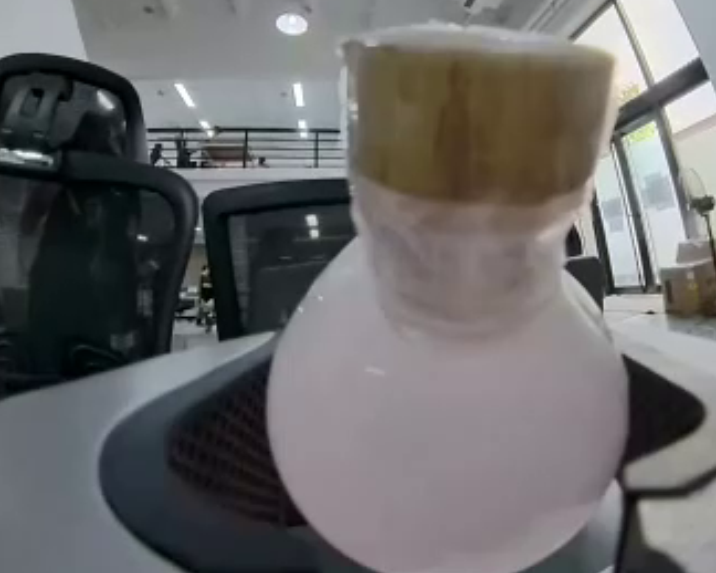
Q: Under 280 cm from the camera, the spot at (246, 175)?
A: nope
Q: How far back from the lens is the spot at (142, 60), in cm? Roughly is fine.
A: About 497 cm from the camera.
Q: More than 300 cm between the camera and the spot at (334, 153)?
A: yep
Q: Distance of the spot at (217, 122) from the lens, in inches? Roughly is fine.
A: It's 230 in away.
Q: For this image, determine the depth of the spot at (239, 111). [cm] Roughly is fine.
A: I'd estimate 582 cm.
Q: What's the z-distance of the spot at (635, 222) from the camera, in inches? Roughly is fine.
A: The spot at (635, 222) sits about 141 in away.
